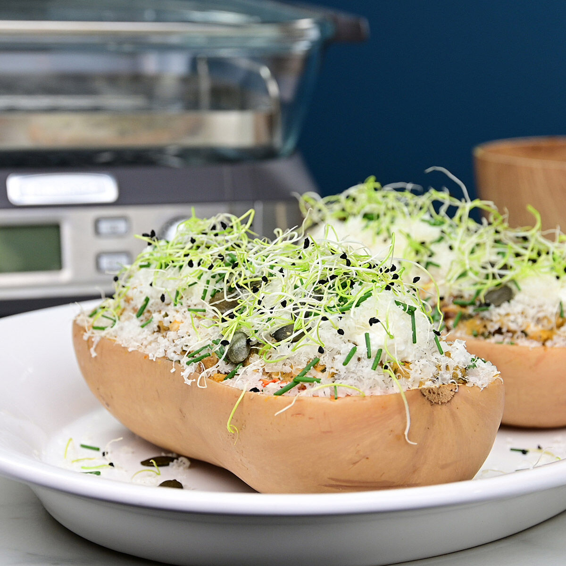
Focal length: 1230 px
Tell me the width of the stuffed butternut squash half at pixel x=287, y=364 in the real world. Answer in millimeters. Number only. 98
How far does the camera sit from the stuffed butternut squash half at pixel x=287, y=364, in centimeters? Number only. 46.9
